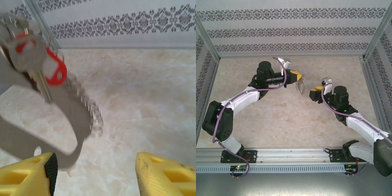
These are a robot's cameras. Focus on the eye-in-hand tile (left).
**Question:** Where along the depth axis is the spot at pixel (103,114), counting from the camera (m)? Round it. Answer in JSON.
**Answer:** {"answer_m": 0.39}

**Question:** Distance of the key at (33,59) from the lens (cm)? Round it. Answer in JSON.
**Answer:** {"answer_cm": 11}

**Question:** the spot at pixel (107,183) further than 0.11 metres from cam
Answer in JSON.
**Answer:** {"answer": true}

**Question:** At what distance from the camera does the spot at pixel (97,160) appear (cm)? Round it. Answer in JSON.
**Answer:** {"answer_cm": 31}

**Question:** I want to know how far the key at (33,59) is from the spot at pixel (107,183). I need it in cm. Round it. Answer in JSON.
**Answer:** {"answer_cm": 24}

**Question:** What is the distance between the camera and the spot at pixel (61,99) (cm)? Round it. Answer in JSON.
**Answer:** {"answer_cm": 14}

